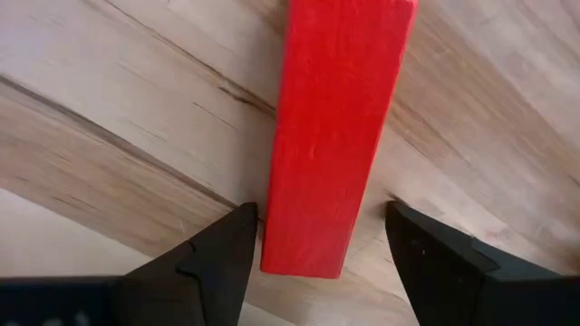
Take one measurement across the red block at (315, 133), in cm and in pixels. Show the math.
Real span ~ 2.8 cm
Opposite edges: (276, 128), (378, 141)
Apparent span = sqrt((378 - 276)**2 + (141 - 128)**2) = 103 px
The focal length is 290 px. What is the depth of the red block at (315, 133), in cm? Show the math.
Distance = focal length * real span / apparent span = 290 * 2.8 / 103 = 7.9 cm
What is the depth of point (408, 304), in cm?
13.7
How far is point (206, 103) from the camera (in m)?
0.090
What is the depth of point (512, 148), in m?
0.101
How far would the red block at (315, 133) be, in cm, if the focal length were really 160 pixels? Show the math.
Distance = focal length * real span / apparent span = 160 * 2.8 / 103 = 4.3 cm
